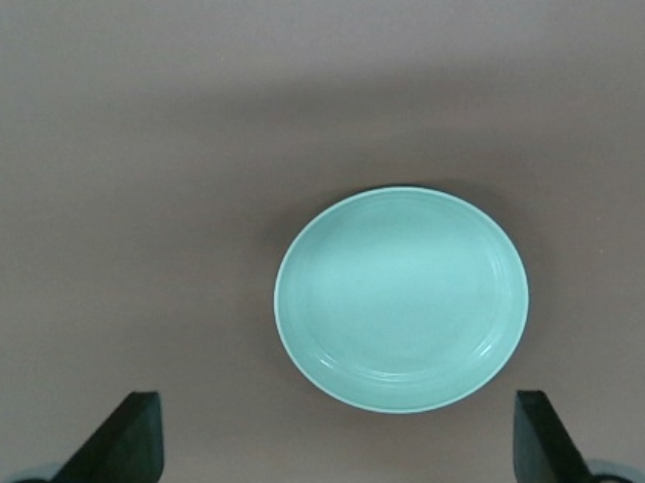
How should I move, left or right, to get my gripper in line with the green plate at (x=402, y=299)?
I'm going with right.

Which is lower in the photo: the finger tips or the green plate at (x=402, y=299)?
The finger tips are lower in the photo.

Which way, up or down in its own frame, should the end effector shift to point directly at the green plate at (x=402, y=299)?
It's down.

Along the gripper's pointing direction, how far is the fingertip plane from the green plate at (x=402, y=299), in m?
That'd be 0.317 m.

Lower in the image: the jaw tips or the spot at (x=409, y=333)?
The jaw tips are lower in the image.

